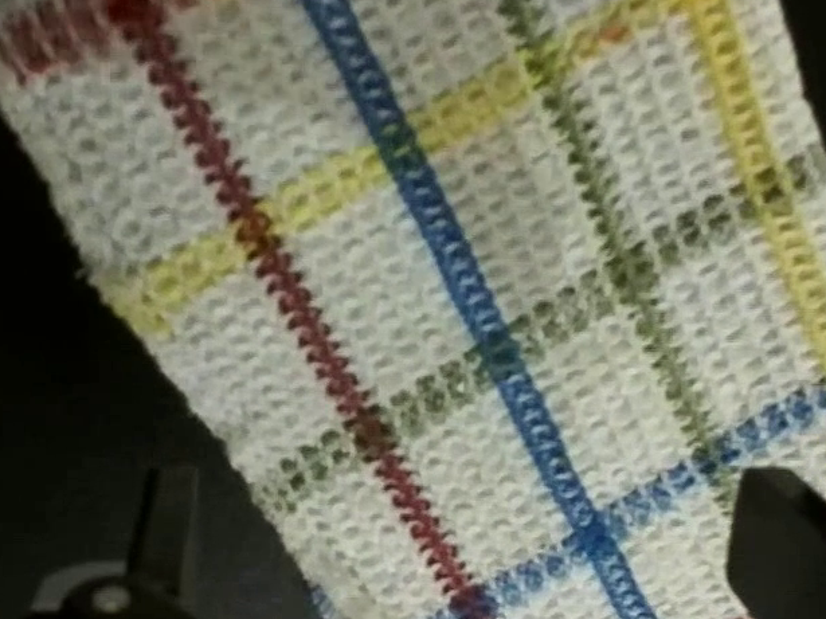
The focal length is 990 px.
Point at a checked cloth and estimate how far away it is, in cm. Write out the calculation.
Pixel: (427, 155)
Edge pixels: (160, 365), (825, 155)
Apparent size = √((825 − 160)² + (365 − 155)²) = 697 px
Physical size ≈ 12.6 cm
Depth = focal length × physical size / apparent size = 990 × 12.6 / 697 = 17.9 cm
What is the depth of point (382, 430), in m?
0.19
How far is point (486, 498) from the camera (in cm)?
19.5
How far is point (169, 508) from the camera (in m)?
0.14
